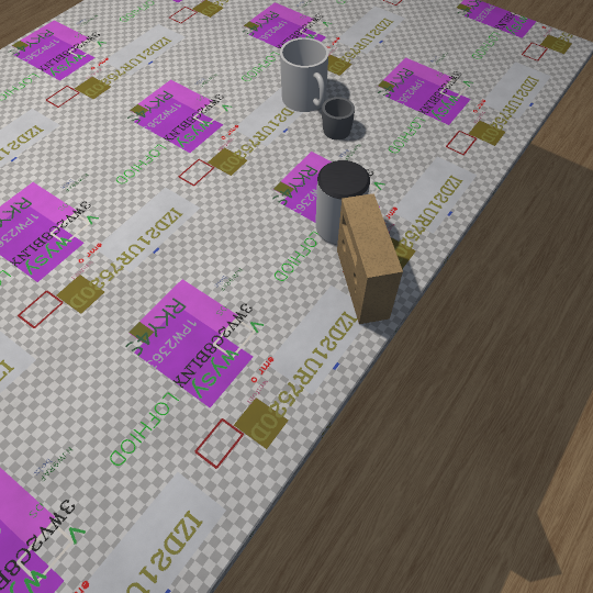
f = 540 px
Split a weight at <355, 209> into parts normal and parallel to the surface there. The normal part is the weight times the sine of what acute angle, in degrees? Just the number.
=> 90
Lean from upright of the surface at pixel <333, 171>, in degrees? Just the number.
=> 90
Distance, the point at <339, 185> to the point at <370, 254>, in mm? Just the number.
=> 128
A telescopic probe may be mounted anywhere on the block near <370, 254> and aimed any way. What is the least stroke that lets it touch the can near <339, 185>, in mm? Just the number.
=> 7
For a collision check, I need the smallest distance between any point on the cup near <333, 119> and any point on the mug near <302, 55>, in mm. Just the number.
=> 8
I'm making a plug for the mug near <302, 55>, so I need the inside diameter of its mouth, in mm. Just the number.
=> 75
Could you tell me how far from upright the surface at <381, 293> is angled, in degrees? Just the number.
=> 0
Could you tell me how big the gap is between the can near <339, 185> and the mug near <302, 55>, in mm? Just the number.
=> 211
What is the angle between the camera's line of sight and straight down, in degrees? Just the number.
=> 32
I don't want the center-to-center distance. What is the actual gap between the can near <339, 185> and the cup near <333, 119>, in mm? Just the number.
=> 155
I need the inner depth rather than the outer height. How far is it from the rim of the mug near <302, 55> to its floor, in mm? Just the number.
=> 89
